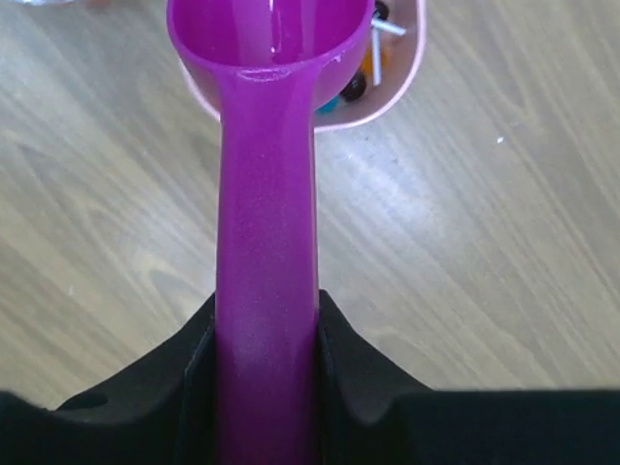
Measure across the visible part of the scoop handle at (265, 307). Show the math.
Physical size ≈ 2.1 cm
Opposite edges: (216, 307), (317, 307)
Size in pixels = 317 − 216 = 101 px
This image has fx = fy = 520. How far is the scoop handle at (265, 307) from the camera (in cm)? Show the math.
Depth = focal length × physical size ÷ size in pixels = 520 × 2.1 ÷ 101 = 10.8 cm
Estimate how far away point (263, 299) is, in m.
0.106
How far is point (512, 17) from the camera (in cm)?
25.8
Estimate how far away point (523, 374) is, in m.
0.332
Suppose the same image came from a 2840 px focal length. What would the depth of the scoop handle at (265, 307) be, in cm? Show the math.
Depth = focal length × physical size ÷ size in pixels = 2840 × 2.1 ÷ 101 = 59.0 cm
